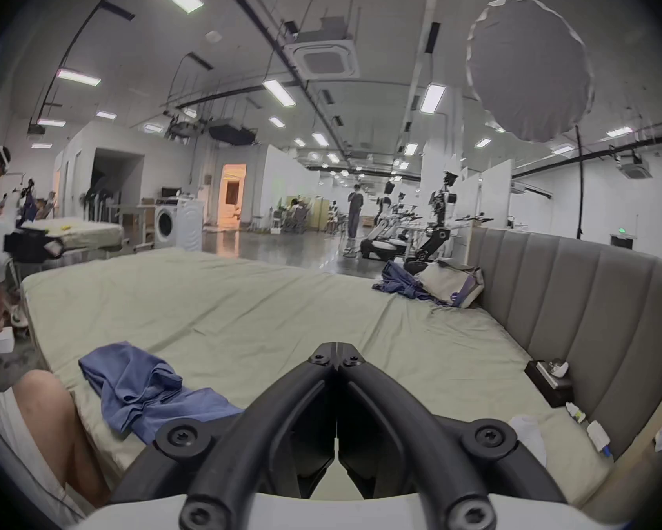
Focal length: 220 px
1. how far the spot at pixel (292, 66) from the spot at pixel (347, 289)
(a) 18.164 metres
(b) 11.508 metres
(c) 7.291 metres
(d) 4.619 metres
d
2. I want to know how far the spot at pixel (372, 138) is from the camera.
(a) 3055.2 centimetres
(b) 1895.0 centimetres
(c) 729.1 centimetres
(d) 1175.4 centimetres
c
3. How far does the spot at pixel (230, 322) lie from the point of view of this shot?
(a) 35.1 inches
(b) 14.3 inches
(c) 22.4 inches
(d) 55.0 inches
c
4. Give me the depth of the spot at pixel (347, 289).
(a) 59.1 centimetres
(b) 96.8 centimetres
b
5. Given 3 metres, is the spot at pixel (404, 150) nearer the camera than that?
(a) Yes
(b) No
b
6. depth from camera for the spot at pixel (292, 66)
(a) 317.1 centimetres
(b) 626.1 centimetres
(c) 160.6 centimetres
a
